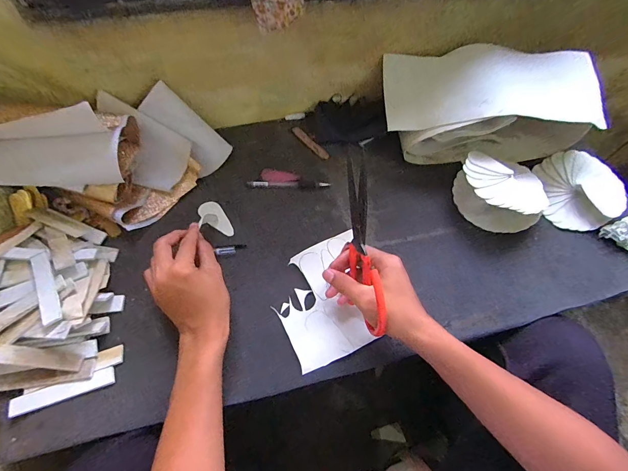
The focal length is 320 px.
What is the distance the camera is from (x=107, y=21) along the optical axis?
0.421m

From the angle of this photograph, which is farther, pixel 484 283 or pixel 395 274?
pixel 484 283

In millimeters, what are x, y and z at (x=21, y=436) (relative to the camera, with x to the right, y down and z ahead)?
(-329, 227, 354)

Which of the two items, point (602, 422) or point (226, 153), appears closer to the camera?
point (602, 422)

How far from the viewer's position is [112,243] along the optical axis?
0.466 m

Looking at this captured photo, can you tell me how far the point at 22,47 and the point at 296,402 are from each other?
87.9 cm

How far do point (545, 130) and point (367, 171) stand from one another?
308 millimetres

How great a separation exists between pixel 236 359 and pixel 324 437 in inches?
23.34

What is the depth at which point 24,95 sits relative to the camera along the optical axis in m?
0.462

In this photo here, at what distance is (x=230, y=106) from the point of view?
545mm

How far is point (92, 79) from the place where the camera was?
0.464m

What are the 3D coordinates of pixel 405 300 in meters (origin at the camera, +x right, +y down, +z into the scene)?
(0.102, 0.073, 0.354)

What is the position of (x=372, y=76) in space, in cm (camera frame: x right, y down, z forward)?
(10.5, -27.9, 57.9)

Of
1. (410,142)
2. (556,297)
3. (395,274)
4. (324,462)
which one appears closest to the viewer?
(395,274)

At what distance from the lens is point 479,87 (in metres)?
0.512

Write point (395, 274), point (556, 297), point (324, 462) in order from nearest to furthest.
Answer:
point (395, 274), point (556, 297), point (324, 462)

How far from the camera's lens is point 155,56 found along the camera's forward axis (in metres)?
0.461

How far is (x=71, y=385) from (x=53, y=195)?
297 mm

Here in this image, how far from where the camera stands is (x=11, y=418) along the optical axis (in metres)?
0.353

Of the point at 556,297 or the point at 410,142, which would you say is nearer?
the point at 556,297

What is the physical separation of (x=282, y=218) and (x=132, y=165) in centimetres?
24.5

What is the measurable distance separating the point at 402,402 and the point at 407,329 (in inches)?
23.21

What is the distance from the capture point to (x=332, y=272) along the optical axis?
37.9cm
